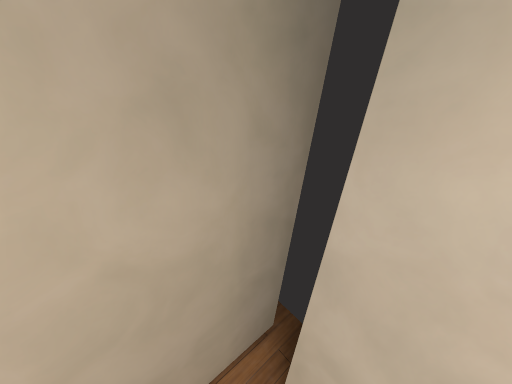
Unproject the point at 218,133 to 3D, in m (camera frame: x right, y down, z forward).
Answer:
(-0.125, -0.195, 0.688)

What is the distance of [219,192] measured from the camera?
0.79 meters

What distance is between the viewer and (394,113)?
20.91 inches

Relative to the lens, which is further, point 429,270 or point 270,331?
point 270,331

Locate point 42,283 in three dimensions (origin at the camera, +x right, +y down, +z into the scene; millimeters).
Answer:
(-526, 225, 509)

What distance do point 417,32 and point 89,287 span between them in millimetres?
1058

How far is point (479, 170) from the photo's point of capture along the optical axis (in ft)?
1.45

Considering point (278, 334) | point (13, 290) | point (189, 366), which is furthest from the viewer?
point (278, 334)

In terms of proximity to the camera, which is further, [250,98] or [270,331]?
[270,331]

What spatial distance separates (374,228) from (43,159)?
844 mm

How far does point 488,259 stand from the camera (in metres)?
0.46

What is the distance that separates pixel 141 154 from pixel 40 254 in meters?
0.33

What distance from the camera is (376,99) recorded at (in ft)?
1.82

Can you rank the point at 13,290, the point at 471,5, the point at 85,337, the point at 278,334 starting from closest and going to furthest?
the point at 471,5 → the point at 13,290 → the point at 85,337 → the point at 278,334

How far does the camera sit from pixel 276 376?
1369 millimetres

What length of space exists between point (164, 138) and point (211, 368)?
1.39 metres

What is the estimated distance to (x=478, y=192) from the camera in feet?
1.48

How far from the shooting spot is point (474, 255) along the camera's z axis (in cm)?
47.5

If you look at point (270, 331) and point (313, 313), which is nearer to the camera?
point (313, 313)

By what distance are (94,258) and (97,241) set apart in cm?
5.3

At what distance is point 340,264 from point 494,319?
1.188 ft

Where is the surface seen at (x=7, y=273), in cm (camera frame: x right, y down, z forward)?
(-55.0, 18.1, 45.8)

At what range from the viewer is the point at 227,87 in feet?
2.13
